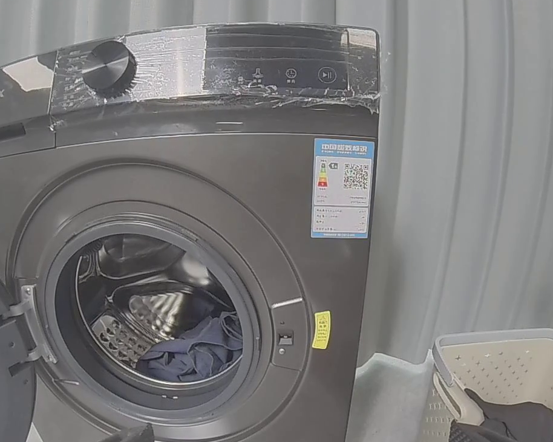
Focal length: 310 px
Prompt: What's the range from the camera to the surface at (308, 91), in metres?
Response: 0.317 metres

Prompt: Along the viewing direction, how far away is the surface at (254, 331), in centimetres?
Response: 38.6 centimetres

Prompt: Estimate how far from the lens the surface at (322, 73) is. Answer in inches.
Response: 12.5 inches

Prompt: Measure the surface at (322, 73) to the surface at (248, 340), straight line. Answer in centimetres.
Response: 33.0 centimetres

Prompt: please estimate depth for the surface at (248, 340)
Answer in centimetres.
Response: 38.8 centimetres

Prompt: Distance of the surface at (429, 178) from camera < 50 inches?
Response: yes

